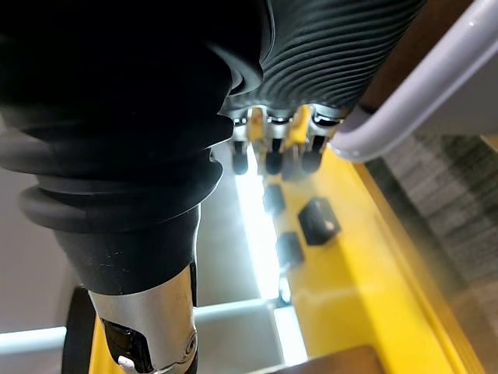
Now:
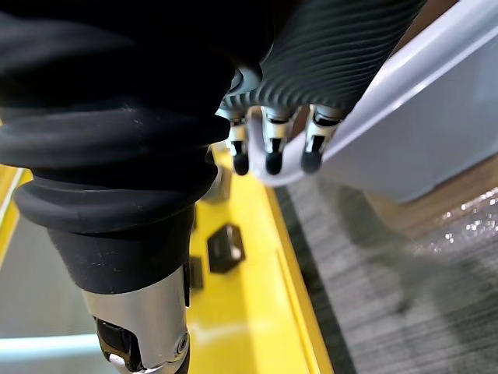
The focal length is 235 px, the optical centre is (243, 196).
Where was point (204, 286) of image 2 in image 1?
[304, 258]
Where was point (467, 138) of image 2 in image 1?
out of view
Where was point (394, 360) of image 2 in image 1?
out of view
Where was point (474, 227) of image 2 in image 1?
out of view
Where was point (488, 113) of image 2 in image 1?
out of view
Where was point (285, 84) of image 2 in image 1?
on the gripper
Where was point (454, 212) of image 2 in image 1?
out of view
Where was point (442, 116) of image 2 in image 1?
out of view
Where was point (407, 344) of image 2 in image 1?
out of view
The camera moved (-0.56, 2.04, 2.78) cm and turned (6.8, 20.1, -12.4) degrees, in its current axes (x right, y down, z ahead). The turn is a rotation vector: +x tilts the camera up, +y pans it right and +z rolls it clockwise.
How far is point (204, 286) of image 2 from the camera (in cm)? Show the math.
In image 1: (304, 258)
Lens distortion: small
With the camera's turn undone = (304, 258) rotated by (-6.8, -20.1, 12.4) degrees = (203, 291)
Parallax in y = 291 − 286 = 5 px, too small to triangulate
Depth ≈ 63.5 cm
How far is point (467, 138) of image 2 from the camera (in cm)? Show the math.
In image 1: out of view, so can't triangulate
Depth ≈ 24.7 cm
